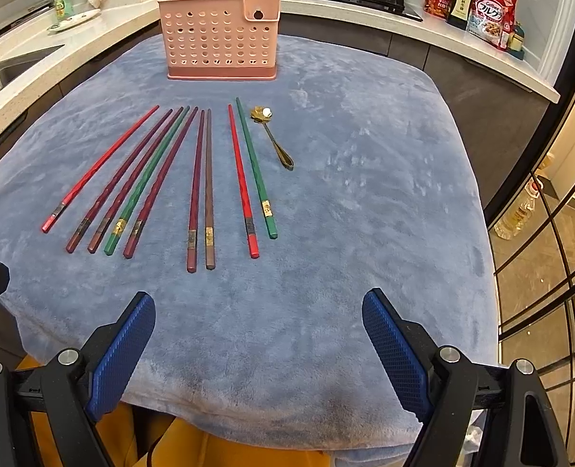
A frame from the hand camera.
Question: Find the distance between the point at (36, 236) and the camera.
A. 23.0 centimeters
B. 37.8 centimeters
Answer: A

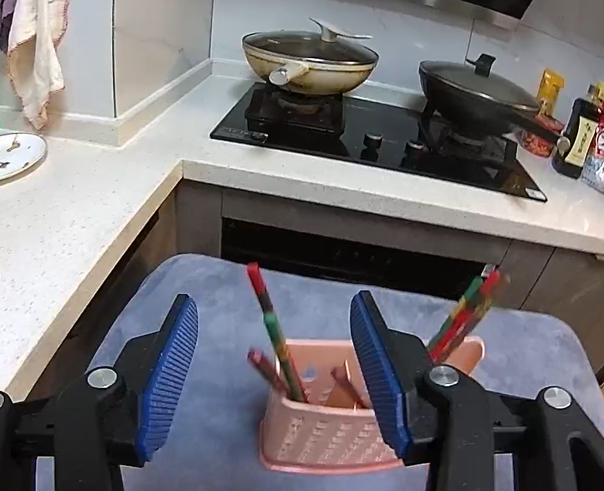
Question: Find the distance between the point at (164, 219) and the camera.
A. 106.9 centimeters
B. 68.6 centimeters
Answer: B

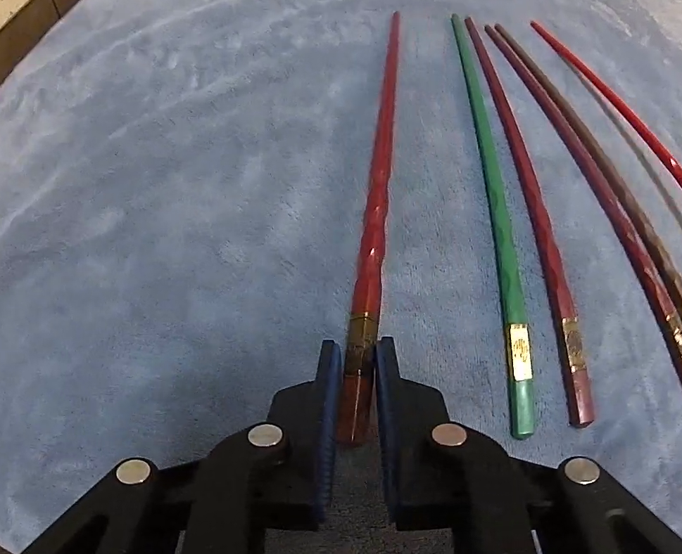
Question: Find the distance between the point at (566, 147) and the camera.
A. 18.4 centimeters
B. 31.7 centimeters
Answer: A

